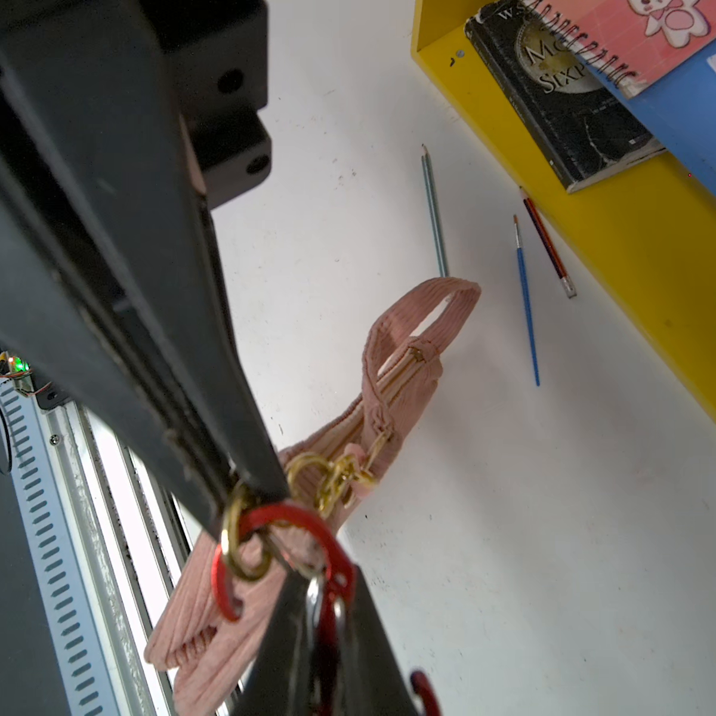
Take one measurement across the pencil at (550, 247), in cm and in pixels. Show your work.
Physical size ≈ 11.0 cm
Edge pixels: (524, 191), (573, 296)
Apparent size = √((573 - 524)² + (296 - 191)²) = 116 px
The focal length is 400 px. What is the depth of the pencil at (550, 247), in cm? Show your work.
Distance from the camera = focal length · physical size / apparent size = 400 · 11.0 / 116 = 37.9 cm
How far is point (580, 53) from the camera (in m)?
0.268
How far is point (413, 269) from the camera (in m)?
0.407
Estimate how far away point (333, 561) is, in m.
0.076
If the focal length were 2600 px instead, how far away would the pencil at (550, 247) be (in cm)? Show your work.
Distance from the camera = focal length · physical size / apparent size = 2600 · 11.0 / 116 = 246.6 cm
